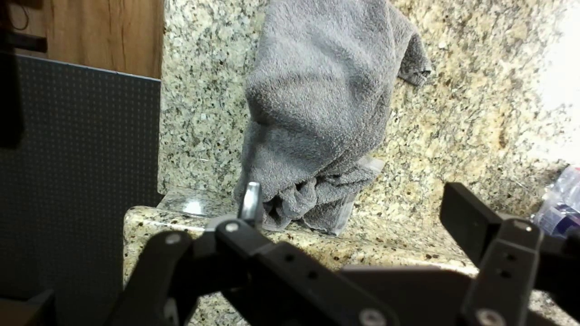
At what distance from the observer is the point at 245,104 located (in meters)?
0.483

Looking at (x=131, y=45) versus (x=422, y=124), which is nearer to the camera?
(x=422, y=124)

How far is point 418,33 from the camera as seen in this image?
1.443 ft

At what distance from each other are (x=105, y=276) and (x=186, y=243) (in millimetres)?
1857

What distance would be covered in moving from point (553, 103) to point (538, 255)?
1.666 ft

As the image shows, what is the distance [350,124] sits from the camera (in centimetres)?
32.8

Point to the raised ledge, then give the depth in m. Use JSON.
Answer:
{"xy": [390, 251], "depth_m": 0.451}

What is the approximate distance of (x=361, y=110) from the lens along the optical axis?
328mm

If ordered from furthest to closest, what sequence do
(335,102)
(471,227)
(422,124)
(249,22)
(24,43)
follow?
(24,43) → (422,124) → (249,22) → (335,102) → (471,227)

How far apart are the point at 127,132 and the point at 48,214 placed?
57.0 cm

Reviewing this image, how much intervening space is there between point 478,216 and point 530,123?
1.527 ft

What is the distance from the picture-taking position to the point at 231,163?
1.693 feet

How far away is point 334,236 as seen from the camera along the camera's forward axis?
1.509ft

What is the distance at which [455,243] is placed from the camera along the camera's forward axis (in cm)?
52.1

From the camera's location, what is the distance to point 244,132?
1.633 feet

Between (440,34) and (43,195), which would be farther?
(43,195)

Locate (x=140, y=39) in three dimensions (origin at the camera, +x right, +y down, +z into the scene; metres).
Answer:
(-0.568, -0.466, 1.245)

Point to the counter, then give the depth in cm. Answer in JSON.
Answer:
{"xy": [476, 113], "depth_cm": 48.7}

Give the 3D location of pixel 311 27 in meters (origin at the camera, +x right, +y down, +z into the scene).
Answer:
(0.021, -0.150, 0.365)
